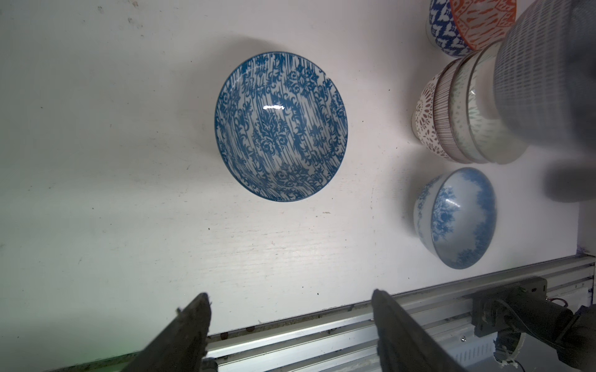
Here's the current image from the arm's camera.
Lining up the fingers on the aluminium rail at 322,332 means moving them 0.04 m to the right and 0.19 m down.
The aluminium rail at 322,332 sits 0.27 m from the camera.
